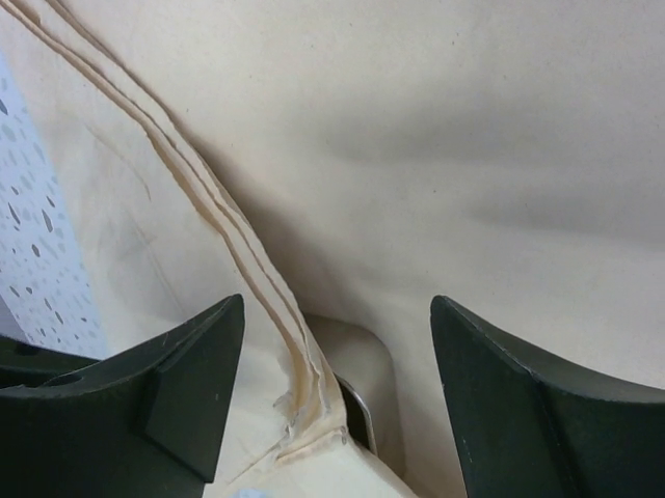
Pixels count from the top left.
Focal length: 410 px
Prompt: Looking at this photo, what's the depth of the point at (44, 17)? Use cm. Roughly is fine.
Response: roughly 25 centimetres

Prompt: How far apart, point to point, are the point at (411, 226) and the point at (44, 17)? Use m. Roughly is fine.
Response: roughly 0.26 metres

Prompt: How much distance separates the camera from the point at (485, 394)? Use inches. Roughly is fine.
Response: roughly 4 inches

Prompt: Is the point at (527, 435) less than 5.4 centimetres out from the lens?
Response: no

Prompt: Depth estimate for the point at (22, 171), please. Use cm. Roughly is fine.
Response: roughly 39 centimetres

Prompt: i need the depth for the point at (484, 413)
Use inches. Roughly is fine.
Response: roughly 4 inches

